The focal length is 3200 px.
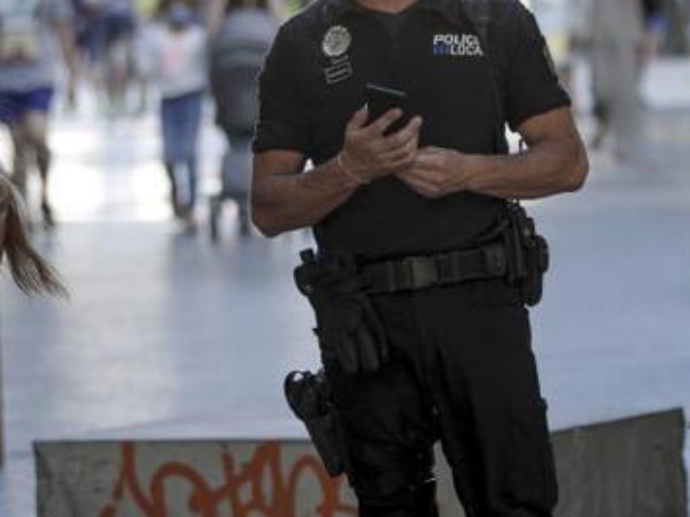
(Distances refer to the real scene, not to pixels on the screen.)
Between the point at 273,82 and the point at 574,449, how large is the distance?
2251mm

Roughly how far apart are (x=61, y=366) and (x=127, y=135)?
2006cm

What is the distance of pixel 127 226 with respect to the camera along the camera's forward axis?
22.7m

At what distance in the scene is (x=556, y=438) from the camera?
8.38 metres

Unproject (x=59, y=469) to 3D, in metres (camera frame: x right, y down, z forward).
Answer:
(-0.77, 0.57, 8.63)

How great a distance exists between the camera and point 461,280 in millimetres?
6333

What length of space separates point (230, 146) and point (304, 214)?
570 inches

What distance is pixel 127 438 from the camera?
28.3ft

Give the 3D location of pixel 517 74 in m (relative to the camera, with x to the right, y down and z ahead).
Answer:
(0.35, -0.37, 6.41)

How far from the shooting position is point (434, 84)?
6.32 meters

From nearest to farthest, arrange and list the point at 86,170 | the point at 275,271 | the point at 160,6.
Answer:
the point at 275,271
the point at 160,6
the point at 86,170

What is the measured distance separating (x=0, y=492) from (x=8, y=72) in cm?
1032

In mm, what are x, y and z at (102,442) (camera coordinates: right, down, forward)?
(-654, 494, 8608)

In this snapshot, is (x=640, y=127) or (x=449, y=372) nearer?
(x=449, y=372)

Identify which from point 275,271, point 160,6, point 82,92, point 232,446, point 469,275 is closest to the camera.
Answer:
point 469,275

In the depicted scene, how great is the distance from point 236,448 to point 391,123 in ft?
8.28

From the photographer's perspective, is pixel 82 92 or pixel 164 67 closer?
pixel 164 67

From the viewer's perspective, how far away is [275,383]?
13.7 meters

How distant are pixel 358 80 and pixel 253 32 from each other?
565 inches

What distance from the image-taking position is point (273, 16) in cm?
2155

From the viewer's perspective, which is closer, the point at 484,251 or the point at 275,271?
the point at 484,251

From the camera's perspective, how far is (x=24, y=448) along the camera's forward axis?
12169 mm

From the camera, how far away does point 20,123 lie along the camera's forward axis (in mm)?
21303
